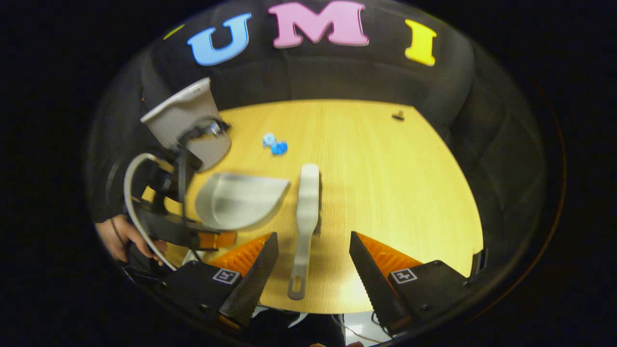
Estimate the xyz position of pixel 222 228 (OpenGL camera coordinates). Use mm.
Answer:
(-164, -109, -243)

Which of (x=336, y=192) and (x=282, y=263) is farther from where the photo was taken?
(x=336, y=192)

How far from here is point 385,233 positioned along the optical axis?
0.750 ft

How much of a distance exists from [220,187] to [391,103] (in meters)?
0.71

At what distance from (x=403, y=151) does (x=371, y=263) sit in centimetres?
36.1

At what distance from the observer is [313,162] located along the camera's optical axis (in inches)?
13.72

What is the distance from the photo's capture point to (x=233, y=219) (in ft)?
0.86

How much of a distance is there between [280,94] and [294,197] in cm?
51.0

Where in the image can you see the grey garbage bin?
(181, 116)

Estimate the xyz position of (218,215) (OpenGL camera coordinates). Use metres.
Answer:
(-0.187, -0.088, -0.268)

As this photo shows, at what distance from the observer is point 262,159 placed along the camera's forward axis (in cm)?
37.3

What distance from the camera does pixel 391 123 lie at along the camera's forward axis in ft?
1.43

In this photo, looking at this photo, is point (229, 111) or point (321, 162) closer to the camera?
point (321, 162)

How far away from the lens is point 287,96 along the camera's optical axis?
55.4cm

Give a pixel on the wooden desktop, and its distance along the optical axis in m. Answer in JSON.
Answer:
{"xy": [395, 182], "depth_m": 0.291}

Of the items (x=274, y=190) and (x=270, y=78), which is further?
(x=270, y=78)

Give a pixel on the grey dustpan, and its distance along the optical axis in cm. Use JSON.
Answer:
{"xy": [236, 200], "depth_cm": 29.0}

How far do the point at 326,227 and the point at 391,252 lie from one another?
159 millimetres

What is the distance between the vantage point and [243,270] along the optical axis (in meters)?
0.08

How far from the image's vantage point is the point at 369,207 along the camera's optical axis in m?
0.26
